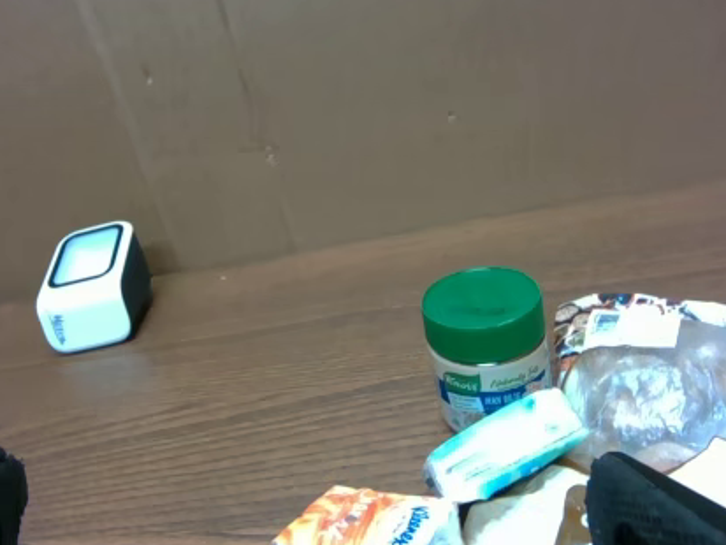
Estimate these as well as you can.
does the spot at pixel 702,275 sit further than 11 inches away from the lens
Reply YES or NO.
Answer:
YES
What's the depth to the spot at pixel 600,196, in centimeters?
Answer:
59.4 centimeters
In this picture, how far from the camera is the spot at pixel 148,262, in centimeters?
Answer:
68.4 centimeters
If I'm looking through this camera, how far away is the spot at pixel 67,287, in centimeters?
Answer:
53.5 centimeters
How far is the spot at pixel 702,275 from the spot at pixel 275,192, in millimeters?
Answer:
404 millimeters
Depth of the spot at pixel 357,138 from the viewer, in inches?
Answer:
23.1 inches
